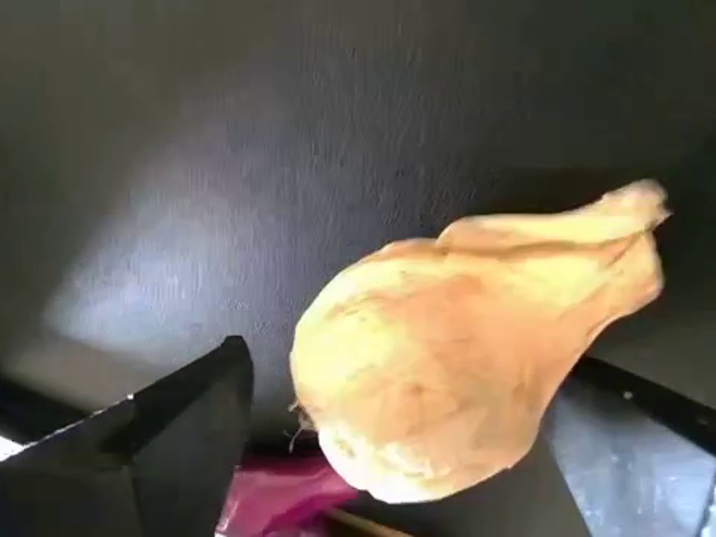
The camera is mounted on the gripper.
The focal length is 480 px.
i need the depth for the pale garlic bulb @ x=466, y=373 Answer: In this image, the depth of the pale garlic bulb @ x=466, y=373 is roughly 7.8 centimetres.
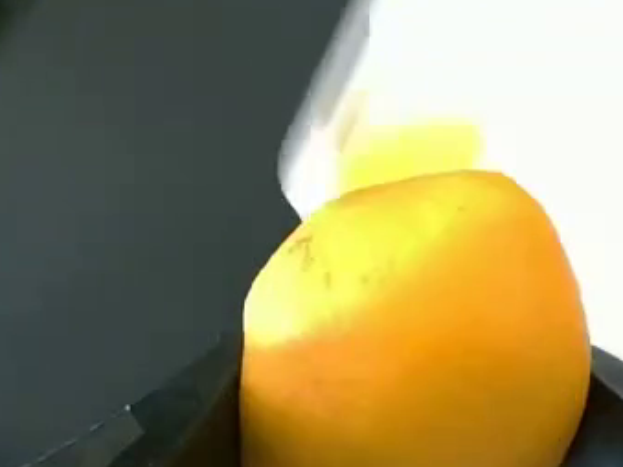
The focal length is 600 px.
i need the depth for the orange fruit @ x=408, y=370 Answer: In this image, the depth of the orange fruit @ x=408, y=370 is roughly 7.6 centimetres.
